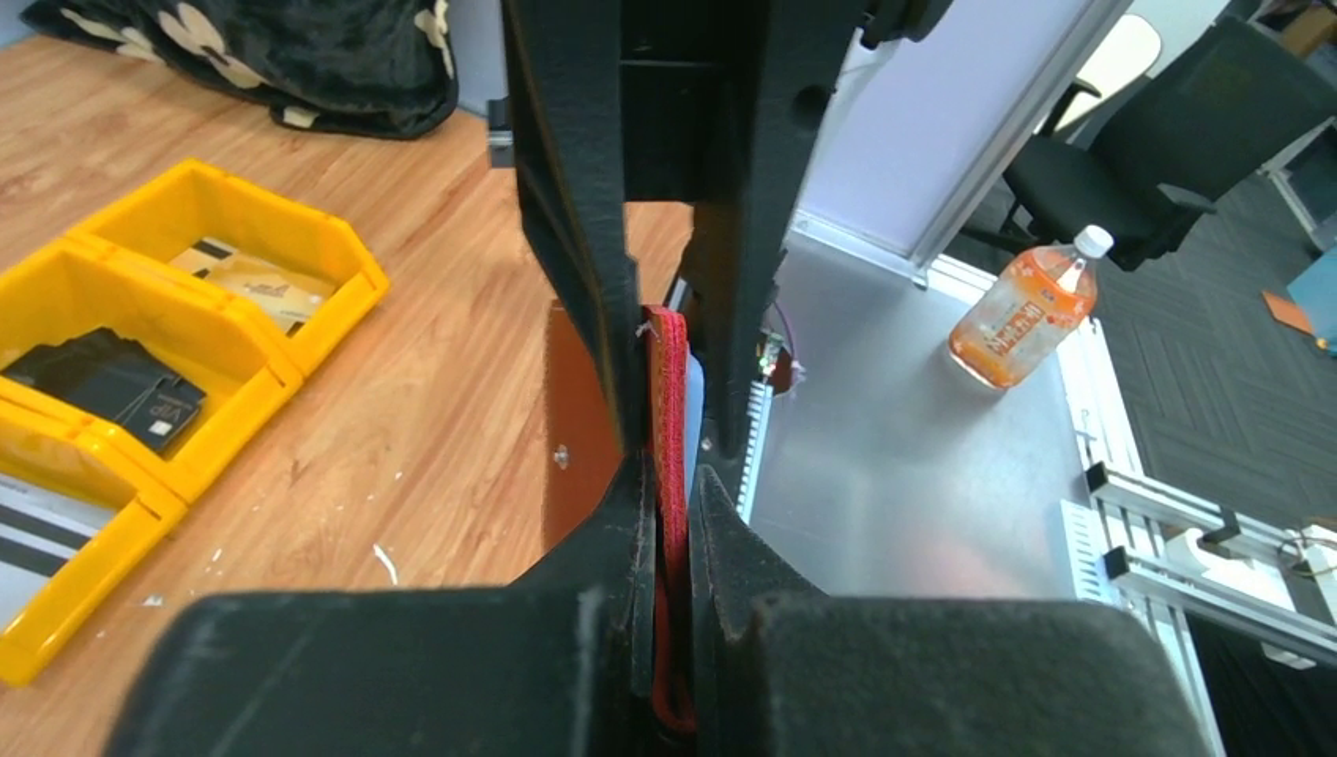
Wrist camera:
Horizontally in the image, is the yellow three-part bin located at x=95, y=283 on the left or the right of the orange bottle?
left
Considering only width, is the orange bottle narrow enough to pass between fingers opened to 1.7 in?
No
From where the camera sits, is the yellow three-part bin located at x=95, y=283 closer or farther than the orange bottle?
closer
